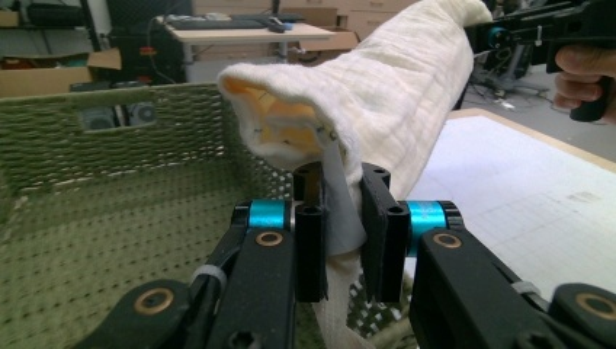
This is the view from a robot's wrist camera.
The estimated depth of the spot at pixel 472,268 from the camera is 2.4 inches.
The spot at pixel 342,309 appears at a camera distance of 3.7 inches.
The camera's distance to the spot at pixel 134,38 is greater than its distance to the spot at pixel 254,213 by 86.6 inches.
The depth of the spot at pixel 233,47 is 75.4 inches.
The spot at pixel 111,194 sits 15.3 inches from the camera.
